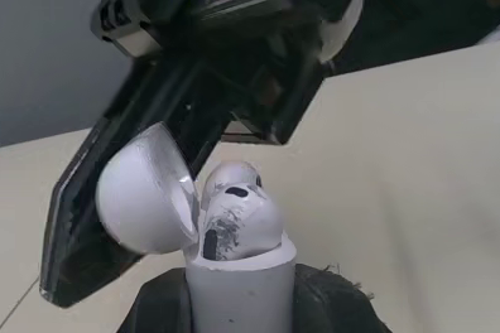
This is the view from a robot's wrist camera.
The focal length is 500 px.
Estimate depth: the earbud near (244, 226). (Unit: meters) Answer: 0.084 m
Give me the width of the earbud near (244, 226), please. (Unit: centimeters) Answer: 1.3 cm
